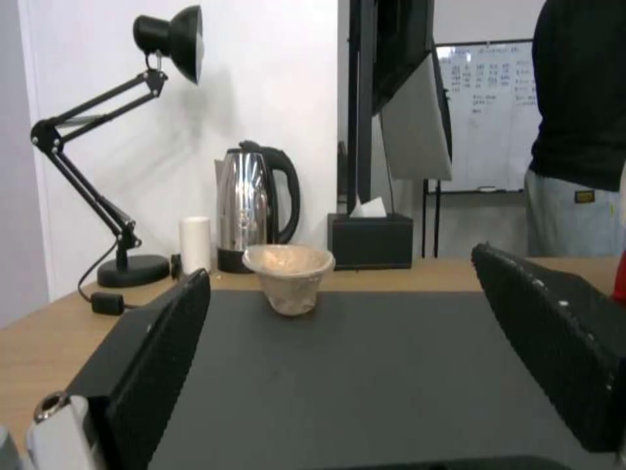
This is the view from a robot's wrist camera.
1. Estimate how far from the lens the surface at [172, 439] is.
About 0.273 m from the camera.
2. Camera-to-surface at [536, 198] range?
Approximately 1.181 m.
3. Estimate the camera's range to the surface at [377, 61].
That's 1.027 m.
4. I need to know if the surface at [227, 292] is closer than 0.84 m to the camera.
yes
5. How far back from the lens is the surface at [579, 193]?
Its depth is about 1.019 m.
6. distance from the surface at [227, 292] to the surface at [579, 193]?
About 1.125 m apart.
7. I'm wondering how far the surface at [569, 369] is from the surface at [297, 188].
approx 0.737 m
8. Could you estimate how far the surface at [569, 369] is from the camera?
It's roughly 0.079 m from the lens.
